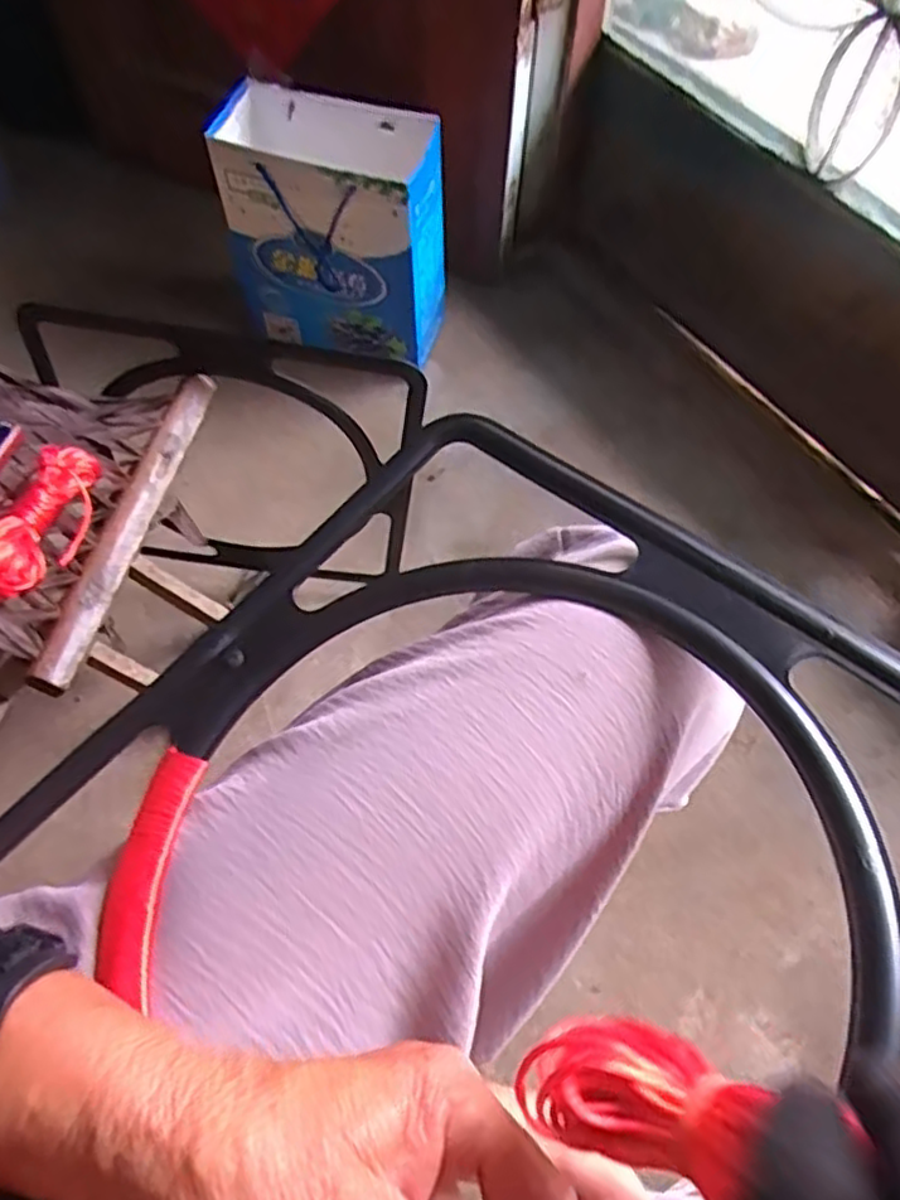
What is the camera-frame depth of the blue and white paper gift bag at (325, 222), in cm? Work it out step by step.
Edge pixels: (320, 93), (322, 349)
Physical span parallel to the image plane ≈ 31.9 cm
Span in pixels = √((322 - 320)² + (349 - 93)²) = 256 px
Focal length ≈ 790 px
Depth = focal length · physical span / span in pixels = 790 · 31.9 / 256 = 98.4 cm
